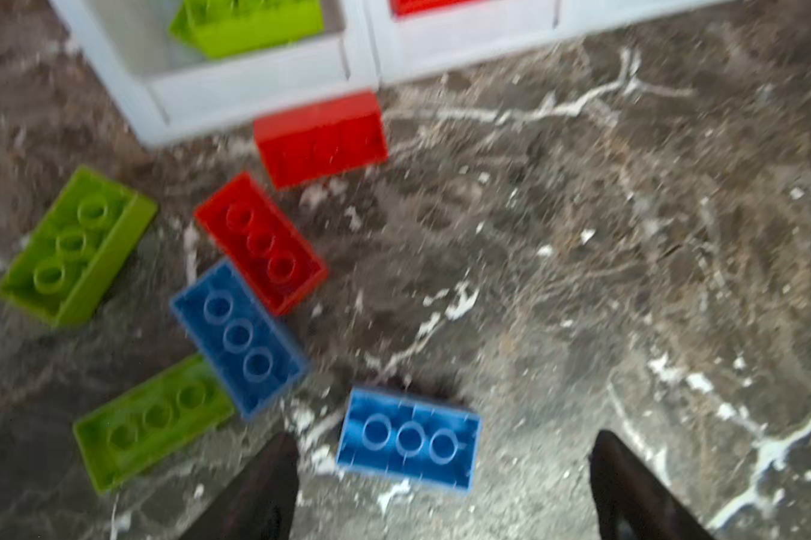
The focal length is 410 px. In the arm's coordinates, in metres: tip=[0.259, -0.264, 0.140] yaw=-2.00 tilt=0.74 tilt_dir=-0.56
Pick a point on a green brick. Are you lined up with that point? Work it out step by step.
Green brick: pixel (75, 246)
Going straight down, the gripper lands at: (409, 394)
Gap right in the picture ~ -0.164 m
Gap up in the picture ~ 0.067 m
Picture right, in the arm's axes = (cos(yaw), sin(yaw)) = (cos(-2.00), sin(-2.00)) = (-0.416, -0.909)
Picture up, in the arm's axes = (-sin(yaw), cos(yaw)) = (0.909, -0.416)
Move = gap right * picture right + gap up * picture up = -0.164 * (-0.416, -0.909) + 0.067 * (0.909, -0.416) = (0.129, 0.121) m
Target = tip + move = (0.259, -0.264) + (0.129, 0.121) = (0.388, -0.143) m
Length of the move = sqrt(0.129**2 + 0.121**2) = 0.177 m
Lined up (within 0.02 m)? 0.177 >= 0.02, so no
